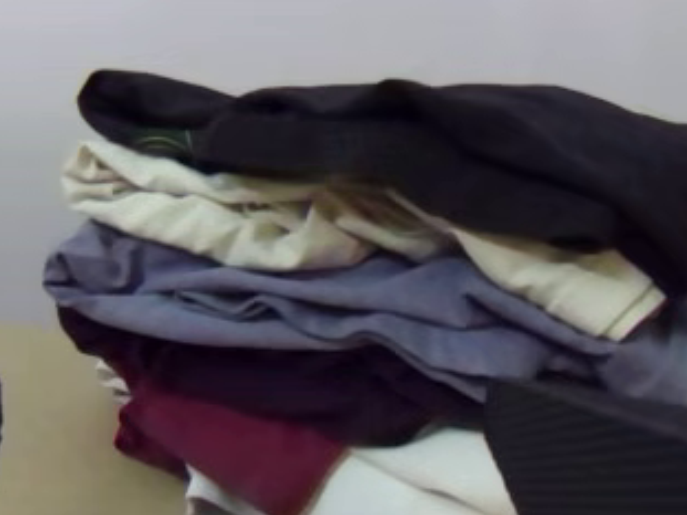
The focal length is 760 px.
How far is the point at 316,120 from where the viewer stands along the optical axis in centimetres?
31.2

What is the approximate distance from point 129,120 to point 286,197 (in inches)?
4.37

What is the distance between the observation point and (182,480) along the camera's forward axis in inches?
14.75

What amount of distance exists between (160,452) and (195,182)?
140 millimetres

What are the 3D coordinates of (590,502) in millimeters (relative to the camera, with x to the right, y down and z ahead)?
(29, 29, 83)

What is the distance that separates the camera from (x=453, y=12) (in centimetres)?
62.8

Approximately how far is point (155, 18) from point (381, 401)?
0.409m

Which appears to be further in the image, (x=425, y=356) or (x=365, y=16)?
(x=365, y=16)

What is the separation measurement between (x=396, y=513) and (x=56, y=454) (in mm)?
190

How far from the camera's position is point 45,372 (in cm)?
46.9

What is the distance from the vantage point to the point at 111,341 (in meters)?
0.366

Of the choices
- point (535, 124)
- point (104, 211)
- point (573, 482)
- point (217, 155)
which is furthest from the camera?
point (104, 211)

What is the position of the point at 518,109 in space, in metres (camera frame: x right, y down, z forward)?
(0.070, -0.057, 0.291)

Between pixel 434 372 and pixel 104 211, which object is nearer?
pixel 434 372

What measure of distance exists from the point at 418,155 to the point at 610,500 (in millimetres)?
226

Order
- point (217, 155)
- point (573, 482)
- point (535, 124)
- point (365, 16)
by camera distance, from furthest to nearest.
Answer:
point (365, 16) → point (217, 155) → point (535, 124) → point (573, 482)

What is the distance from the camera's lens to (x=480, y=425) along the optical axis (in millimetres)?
294

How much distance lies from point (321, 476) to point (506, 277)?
0.120 metres

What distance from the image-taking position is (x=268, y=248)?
32.5cm

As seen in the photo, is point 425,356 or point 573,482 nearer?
point 573,482

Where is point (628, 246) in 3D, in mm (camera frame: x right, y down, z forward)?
(106, -3, 268)

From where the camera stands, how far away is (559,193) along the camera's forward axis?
270mm

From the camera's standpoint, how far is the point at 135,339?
353 mm
